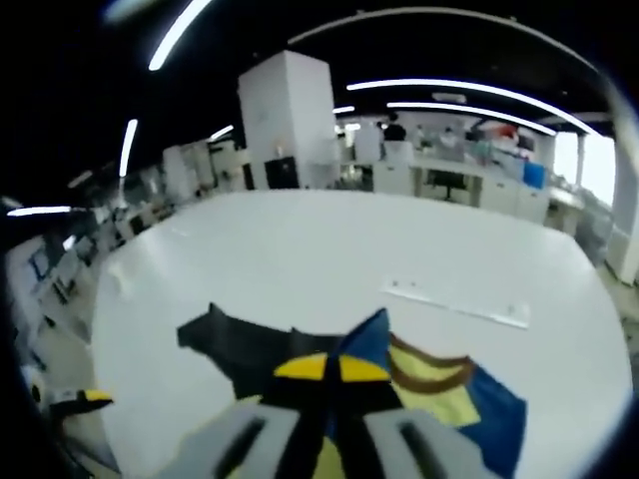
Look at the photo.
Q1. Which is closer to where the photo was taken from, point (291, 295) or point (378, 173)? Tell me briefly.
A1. The nearer one is point (291, 295).

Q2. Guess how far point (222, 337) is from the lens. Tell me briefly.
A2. Looks like 11.0 inches.

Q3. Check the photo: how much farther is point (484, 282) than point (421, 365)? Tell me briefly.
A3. Point (484, 282) is farther by 4.5 inches.

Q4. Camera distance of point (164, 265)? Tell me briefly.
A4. The depth is 21.8 inches.

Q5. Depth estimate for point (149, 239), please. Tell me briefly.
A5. 33.8 inches.

